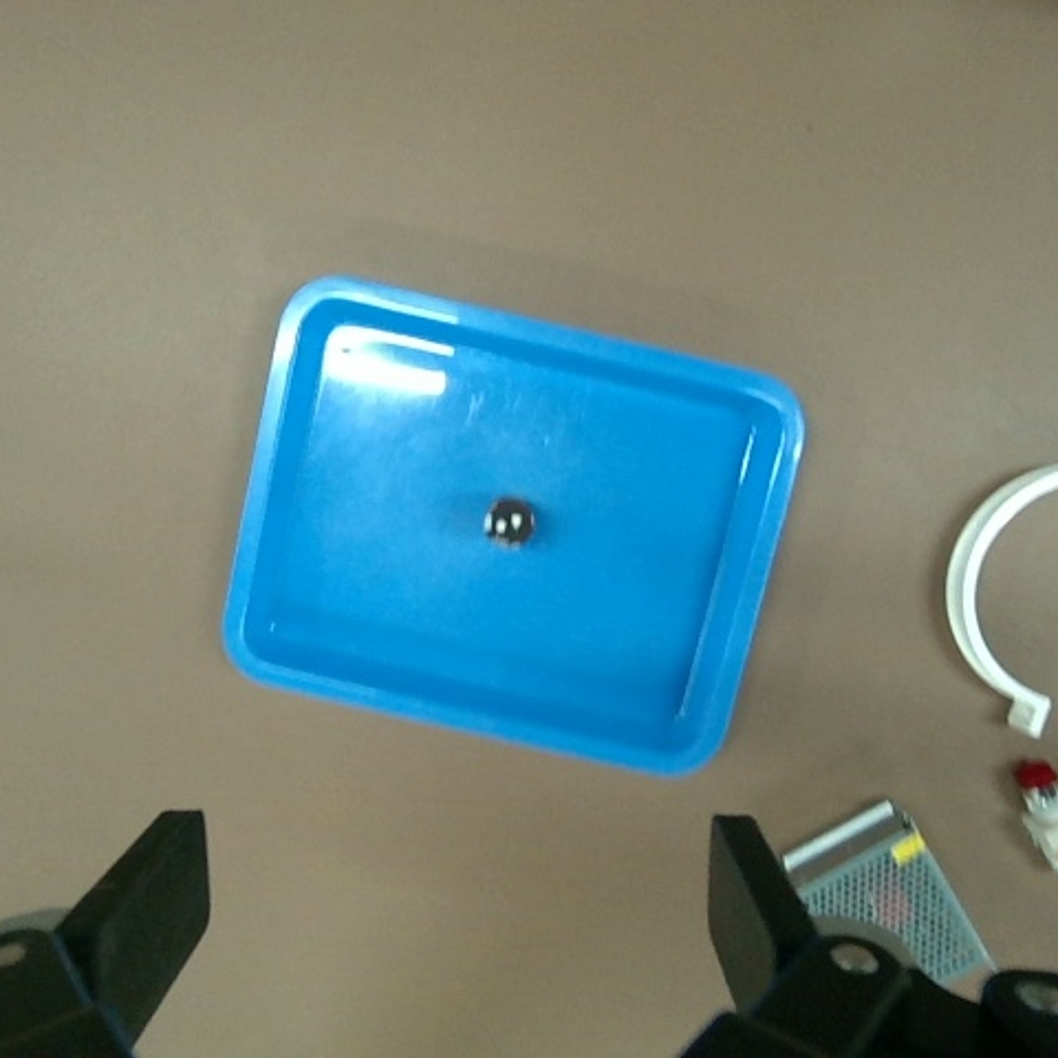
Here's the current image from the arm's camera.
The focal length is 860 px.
Let me know whether the blue tray exceeds 20 centimetres in width.
[A] No
[B] Yes
[B] Yes
What is the depth value of the blue tray?
[A] 57 centimetres
[B] 32 centimetres
[A] 57 centimetres
